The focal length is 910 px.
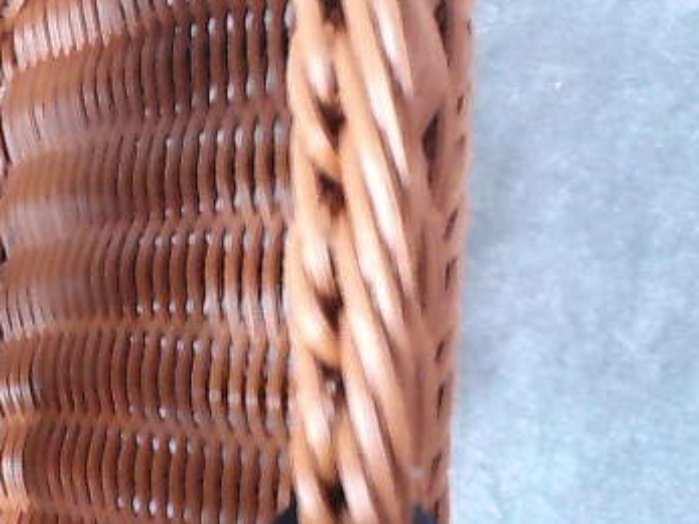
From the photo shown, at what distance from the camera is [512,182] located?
0.275m

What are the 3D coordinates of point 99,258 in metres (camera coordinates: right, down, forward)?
(-0.058, -0.001, 0.213)

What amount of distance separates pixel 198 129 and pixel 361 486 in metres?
0.124

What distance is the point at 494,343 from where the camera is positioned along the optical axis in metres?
0.267

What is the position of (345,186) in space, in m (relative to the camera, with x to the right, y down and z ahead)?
(0.000, -0.008, 0.098)

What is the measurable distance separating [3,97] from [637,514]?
200mm

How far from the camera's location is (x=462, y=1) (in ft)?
0.401

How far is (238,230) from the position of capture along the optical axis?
0.185m

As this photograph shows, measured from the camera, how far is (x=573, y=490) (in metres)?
0.247

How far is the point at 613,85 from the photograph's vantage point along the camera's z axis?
26.7 cm

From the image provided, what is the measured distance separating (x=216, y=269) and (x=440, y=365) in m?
0.077

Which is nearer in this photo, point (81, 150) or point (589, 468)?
point (81, 150)

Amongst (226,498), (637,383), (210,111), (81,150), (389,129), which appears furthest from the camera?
(637,383)

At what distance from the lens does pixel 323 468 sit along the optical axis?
0.310 feet

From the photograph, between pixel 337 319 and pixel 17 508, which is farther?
pixel 17 508

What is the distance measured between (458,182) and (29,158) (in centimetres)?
14.9

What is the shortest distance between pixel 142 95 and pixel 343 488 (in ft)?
0.469

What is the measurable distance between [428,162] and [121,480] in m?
0.116

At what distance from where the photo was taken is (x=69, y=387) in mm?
213

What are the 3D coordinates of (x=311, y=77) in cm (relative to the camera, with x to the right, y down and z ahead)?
(-0.4, -2.0, 10.0)

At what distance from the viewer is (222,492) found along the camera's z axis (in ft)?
0.575

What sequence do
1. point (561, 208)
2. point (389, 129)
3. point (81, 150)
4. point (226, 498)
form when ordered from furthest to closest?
point (561, 208) > point (81, 150) > point (226, 498) > point (389, 129)

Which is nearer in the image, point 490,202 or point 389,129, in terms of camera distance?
point 389,129
